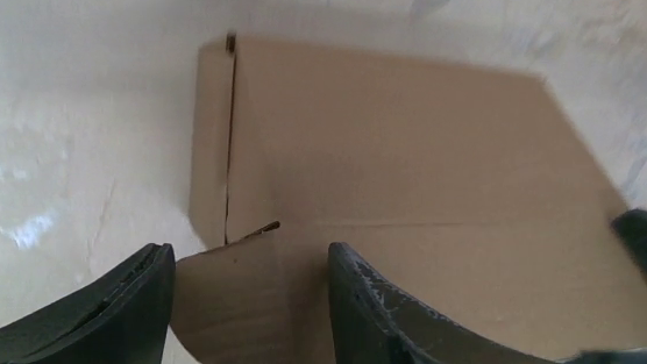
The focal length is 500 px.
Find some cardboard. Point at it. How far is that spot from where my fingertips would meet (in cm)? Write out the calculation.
Where the fingertips would meet: at (248, 253), depth: about 14.8 cm
Cardboard: at (417, 158), depth: about 19.4 cm
Ahead = object depth - fingertip depth = 19.4 - 14.8 = 4.6 cm
Right of the fingertips: about 6.3 cm
Down from the fingertips: about -2.9 cm
Total distance = sqrt(ahead^2 + right^2 + down^2) = sqrt(4.6^2 + 6.3^2 + (-2.9)^2) = 8.3 cm
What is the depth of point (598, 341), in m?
0.17
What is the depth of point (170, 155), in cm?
25.8
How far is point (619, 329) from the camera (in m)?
0.18
